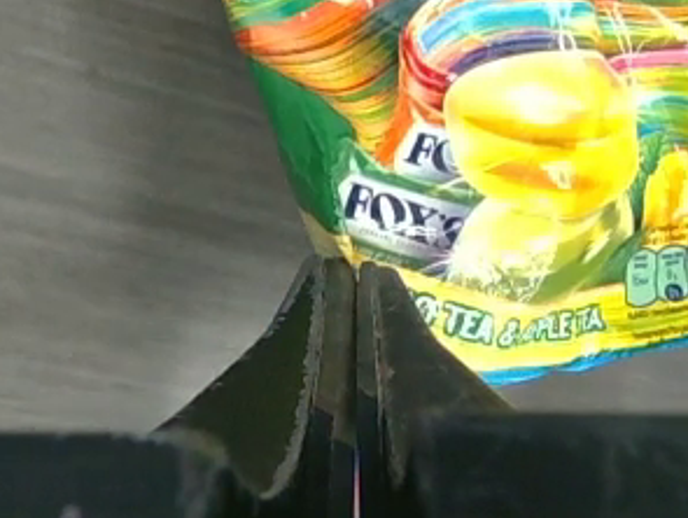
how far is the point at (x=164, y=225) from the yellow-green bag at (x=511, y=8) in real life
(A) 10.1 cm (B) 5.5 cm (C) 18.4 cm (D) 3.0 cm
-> (A) 10.1 cm
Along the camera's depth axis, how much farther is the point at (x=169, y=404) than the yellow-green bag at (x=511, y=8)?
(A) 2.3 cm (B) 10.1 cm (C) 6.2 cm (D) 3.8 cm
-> (C) 6.2 cm
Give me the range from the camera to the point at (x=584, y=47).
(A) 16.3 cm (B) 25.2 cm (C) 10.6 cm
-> (A) 16.3 cm
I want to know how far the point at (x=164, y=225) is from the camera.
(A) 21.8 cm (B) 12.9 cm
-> (A) 21.8 cm
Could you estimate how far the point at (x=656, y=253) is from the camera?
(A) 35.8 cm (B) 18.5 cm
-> (B) 18.5 cm
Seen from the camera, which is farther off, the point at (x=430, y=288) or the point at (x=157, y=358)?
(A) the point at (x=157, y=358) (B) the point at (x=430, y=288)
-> (A) the point at (x=157, y=358)
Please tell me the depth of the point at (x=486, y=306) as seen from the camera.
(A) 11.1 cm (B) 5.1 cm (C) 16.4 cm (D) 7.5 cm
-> (C) 16.4 cm
